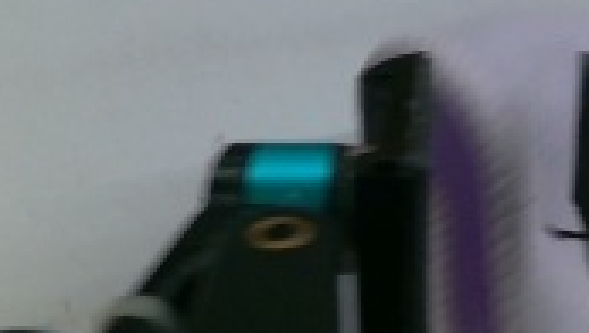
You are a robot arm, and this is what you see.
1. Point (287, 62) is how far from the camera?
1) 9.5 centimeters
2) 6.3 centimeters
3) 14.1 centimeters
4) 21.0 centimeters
4)
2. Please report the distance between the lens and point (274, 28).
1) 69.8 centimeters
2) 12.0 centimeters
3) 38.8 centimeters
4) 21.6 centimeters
4)
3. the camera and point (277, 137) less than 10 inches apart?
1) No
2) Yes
2)
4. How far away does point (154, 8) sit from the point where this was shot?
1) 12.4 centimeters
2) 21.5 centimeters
2)
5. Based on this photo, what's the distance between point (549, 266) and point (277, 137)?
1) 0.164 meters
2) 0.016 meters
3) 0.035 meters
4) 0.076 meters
4)
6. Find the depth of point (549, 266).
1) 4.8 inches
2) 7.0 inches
2)
